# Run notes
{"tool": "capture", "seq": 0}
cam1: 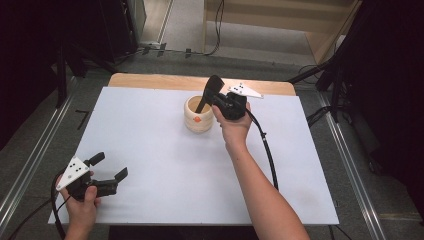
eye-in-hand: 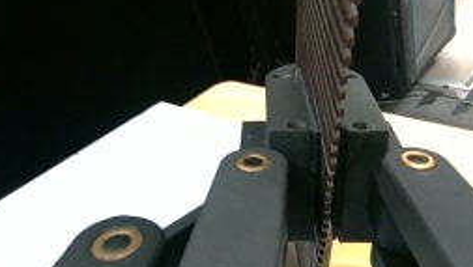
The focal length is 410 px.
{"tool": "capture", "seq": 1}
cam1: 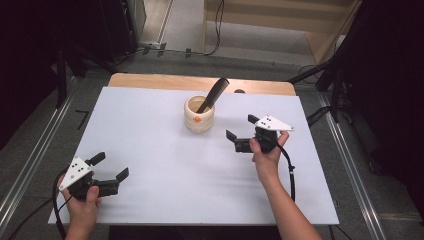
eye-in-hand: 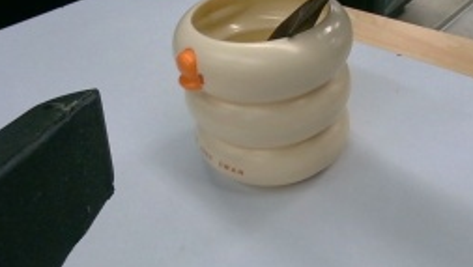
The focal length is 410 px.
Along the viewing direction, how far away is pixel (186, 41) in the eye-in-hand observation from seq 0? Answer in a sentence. Along the camera's viewing axis, pixel (186, 41) in the eye-in-hand observation from seq 0 is 1307 millimeters out.
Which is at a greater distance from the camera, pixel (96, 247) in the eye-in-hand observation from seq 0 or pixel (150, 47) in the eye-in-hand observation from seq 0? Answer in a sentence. In terms of distance to the camera, between pixel (96, 247) in the eye-in-hand observation from seq 0 and pixel (150, 47) in the eye-in-hand observation from seq 0 the larger belongs to pixel (150, 47) in the eye-in-hand observation from seq 0.
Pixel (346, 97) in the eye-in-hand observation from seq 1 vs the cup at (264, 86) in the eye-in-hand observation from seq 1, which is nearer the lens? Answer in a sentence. Weighing pixel (346, 97) in the eye-in-hand observation from seq 1 against the cup at (264, 86) in the eye-in-hand observation from seq 1 for camera distance, the nearer is the cup at (264, 86) in the eye-in-hand observation from seq 1.
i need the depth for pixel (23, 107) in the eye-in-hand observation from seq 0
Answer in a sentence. The distance between the lens and pixel (23, 107) in the eye-in-hand observation from seq 0 is 1064 millimeters.
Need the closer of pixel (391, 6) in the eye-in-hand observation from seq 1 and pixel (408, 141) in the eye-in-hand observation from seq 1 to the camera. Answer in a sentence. Comparing pixel (391, 6) in the eye-in-hand observation from seq 1 and pixel (408, 141) in the eye-in-hand observation from seq 1, the smaller distance from the camera belongs to pixel (408, 141) in the eye-in-hand observation from seq 1.
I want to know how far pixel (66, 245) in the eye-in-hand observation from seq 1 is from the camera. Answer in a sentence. The scene depth at pixel (66, 245) in the eye-in-hand observation from seq 1 is 78 millimeters.
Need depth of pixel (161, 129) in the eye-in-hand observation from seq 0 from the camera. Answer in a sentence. From where the picture was taken, pixel (161, 129) in the eye-in-hand observation from seq 0 is about 480 millimeters away.
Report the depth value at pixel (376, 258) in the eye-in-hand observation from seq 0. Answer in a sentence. Pixel (376, 258) in the eye-in-hand observation from seq 0 is at a depth of 81 millimeters.
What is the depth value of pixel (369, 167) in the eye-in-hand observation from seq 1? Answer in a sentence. Pixel (369, 167) in the eye-in-hand observation from seq 1 appears at a camera distance of 258 millimeters.
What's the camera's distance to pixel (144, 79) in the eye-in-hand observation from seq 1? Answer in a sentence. The camera is separated from pixel (144, 79) in the eye-in-hand observation from seq 1 by 375 millimeters.
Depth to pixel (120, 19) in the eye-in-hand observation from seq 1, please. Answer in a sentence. The z-distance from the camera to pixel (120, 19) in the eye-in-hand observation from seq 1 is 481 millimeters.
